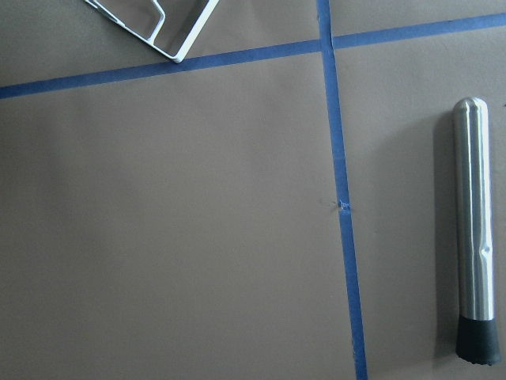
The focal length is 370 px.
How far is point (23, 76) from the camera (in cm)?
31.5
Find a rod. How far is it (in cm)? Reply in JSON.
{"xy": [475, 237], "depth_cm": 28.4}
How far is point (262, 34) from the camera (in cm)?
30.0
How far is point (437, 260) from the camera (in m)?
0.307
